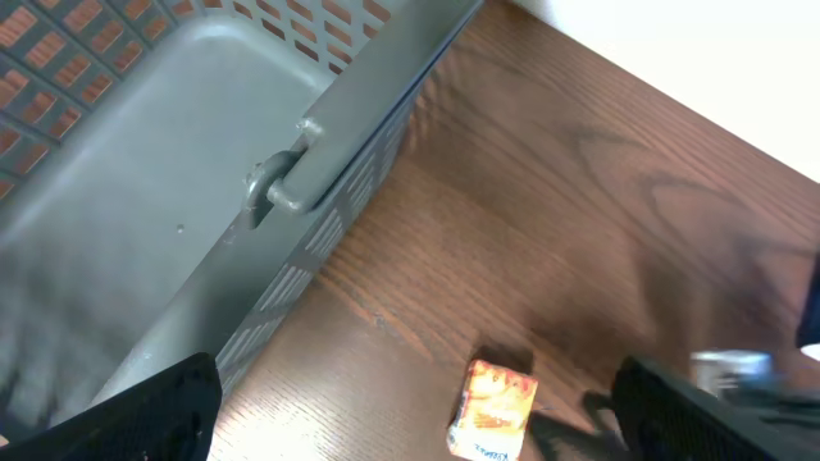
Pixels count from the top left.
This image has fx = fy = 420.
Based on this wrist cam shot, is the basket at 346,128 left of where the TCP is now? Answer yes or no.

Yes.

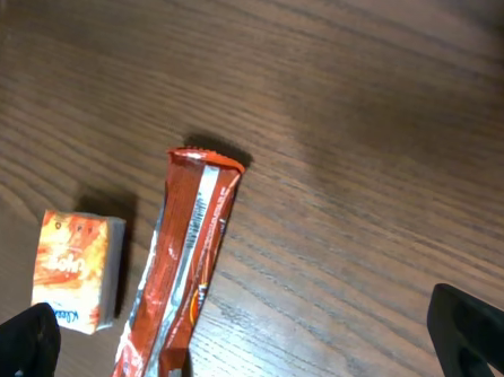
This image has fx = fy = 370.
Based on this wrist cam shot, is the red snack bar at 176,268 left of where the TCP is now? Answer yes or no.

Yes.

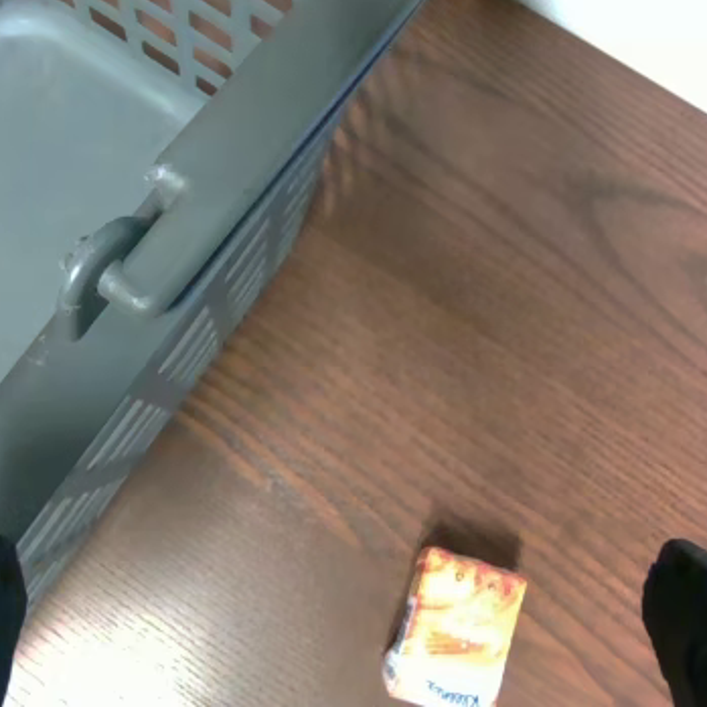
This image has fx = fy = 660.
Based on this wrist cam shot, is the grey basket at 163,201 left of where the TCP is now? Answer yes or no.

Yes.

